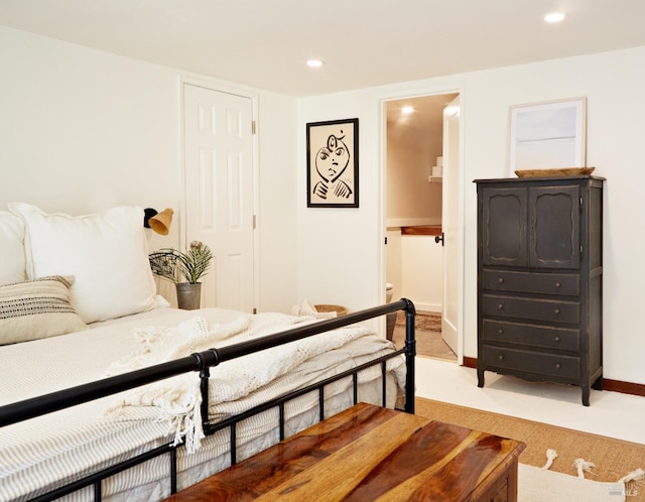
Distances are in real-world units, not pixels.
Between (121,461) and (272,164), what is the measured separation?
3.73 metres

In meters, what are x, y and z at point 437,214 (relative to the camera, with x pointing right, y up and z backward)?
(1.63, 0.52, -7.74)

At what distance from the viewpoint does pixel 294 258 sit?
201 inches

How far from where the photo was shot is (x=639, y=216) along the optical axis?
3.58 metres

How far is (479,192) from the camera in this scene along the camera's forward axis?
375 cm

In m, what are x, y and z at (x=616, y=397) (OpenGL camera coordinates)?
(1.92, -0.96, -3.57)

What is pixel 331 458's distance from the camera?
153 cm

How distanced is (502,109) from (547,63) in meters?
0.42

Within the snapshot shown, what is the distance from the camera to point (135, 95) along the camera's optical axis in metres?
3.64

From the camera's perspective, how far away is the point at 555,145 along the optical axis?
3.80 meters

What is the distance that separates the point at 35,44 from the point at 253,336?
7.40 feet

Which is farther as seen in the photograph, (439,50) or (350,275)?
(350,275)

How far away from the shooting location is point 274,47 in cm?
345

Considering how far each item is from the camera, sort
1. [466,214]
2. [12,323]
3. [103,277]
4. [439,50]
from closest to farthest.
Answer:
[12,323]
[103,277]
[439,50]
[466,214]

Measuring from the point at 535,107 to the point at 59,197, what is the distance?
10.5 ft

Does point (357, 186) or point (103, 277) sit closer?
point (103, 277)

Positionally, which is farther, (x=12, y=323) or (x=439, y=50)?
(x=439, y=50)

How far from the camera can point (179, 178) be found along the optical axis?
3.96 meters

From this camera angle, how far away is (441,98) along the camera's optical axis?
5129 mm

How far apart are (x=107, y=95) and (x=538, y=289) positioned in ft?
9.90

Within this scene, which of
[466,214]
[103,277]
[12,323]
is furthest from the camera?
[466,214]

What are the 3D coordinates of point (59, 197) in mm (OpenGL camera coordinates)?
(-1553, 319, -3242)

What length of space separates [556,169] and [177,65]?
104 inches
